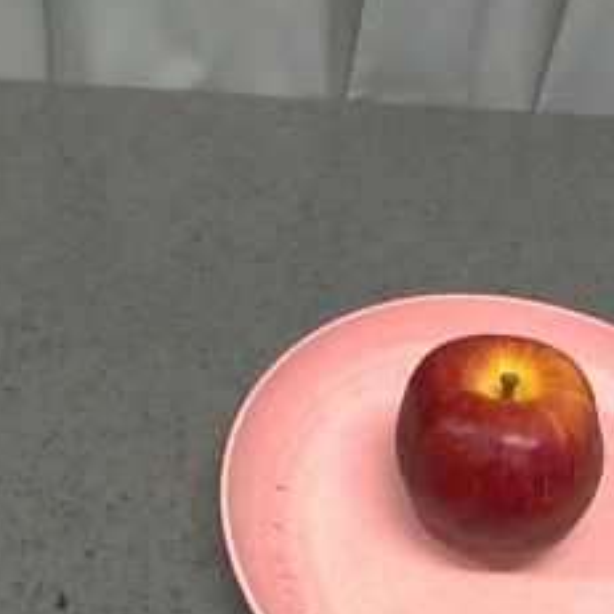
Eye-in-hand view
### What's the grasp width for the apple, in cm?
around 7.3 cm

